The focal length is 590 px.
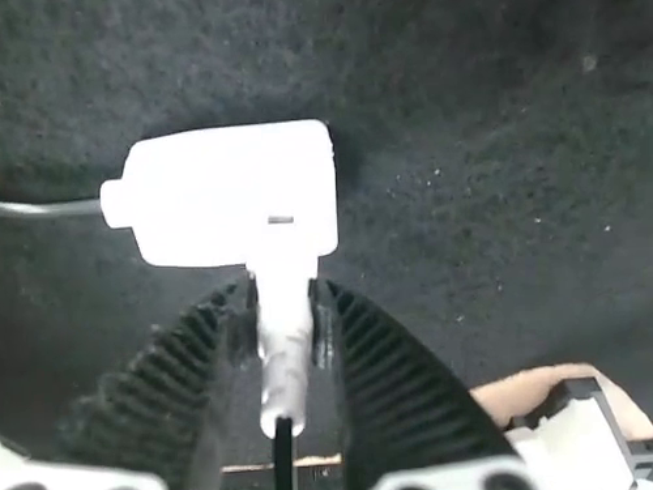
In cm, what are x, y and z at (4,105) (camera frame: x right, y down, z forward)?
(-7.5, -3.3, 13.6)

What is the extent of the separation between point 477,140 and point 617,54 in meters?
0.037

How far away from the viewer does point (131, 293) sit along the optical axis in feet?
0.598

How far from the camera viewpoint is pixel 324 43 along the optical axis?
132mm

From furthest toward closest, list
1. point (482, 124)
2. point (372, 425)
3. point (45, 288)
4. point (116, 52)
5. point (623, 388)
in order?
point (623, 388)
point (45, 288)
point (482, 124)
point (116, 52)
point (372, 425)

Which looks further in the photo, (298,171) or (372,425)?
(298,171)

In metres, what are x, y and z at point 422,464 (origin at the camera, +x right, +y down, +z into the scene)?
(0.013, 0.030, 0.084)

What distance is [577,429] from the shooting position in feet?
0.781

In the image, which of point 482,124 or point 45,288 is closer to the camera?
point 482,124

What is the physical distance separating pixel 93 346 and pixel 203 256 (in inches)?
2.99

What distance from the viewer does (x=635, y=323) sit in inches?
8.24

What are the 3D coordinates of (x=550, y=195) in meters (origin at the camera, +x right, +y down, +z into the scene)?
(0.063, -0.014, 0.168)

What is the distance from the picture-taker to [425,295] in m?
0.193

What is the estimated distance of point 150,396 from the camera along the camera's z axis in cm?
9.4

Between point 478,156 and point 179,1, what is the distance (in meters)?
0.084

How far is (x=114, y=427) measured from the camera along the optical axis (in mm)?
88

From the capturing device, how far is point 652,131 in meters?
0.156

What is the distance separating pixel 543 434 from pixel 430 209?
0.426ft

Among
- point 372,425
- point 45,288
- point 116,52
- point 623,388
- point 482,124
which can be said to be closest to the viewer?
point 372,425

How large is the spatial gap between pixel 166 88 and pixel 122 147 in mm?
21

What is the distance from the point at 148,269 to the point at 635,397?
195 millimetres

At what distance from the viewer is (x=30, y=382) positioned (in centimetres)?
20.8

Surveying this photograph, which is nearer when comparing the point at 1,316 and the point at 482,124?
the point at 482,124
